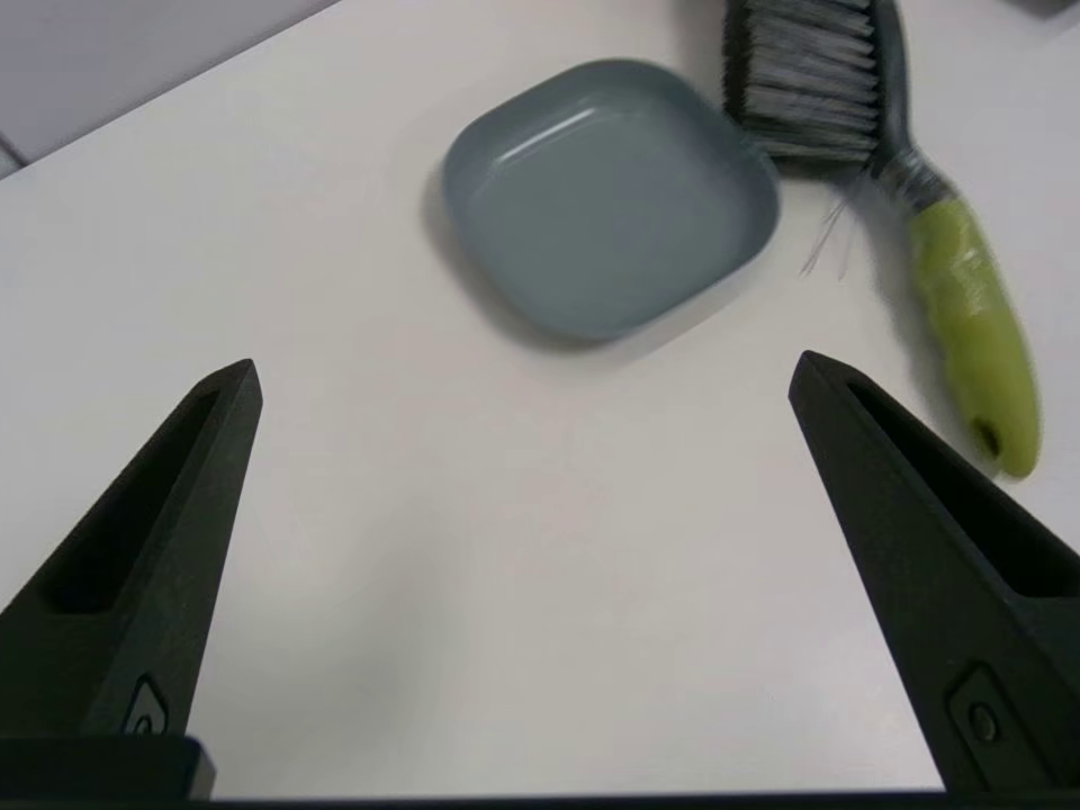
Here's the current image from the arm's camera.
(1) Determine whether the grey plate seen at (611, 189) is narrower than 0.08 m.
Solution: No
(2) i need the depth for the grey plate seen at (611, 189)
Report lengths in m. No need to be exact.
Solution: Roughly 0.35 m
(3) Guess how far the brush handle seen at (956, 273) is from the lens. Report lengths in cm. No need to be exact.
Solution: Roughly 29 cm
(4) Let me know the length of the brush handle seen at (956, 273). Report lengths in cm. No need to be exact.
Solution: Roughly 12 cm
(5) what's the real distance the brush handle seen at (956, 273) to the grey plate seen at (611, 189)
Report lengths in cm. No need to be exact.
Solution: Roughly 15 cm
